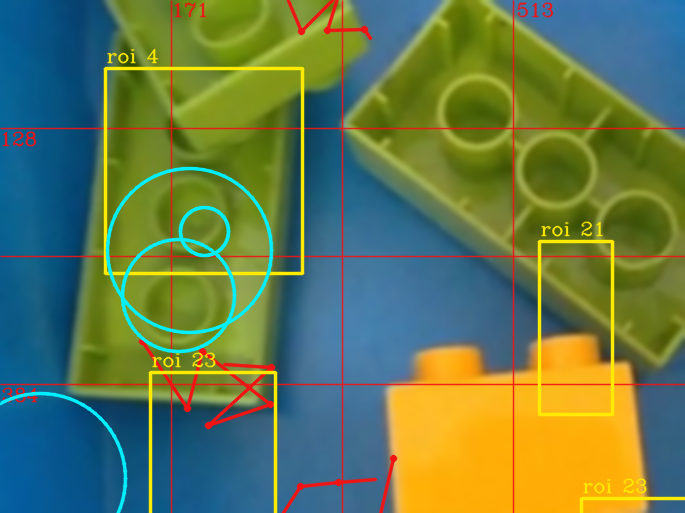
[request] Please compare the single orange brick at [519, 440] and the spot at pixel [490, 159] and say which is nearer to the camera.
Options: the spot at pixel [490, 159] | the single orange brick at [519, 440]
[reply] the single orange brick at [519, 440]
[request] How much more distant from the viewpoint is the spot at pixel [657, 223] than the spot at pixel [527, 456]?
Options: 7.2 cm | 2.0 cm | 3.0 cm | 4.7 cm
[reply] 3.0 cm
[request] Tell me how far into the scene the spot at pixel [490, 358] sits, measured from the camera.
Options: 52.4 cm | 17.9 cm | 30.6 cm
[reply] 17.9 cm
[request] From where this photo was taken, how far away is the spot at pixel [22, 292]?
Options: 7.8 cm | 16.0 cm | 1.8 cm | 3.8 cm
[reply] 16.0 cm
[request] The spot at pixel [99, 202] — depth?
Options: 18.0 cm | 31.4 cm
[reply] 18.0 cm
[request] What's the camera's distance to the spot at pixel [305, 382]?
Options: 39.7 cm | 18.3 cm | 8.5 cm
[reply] 18.3 cm
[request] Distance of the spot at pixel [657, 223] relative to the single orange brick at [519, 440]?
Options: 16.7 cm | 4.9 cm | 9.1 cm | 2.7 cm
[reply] 4.9 cm
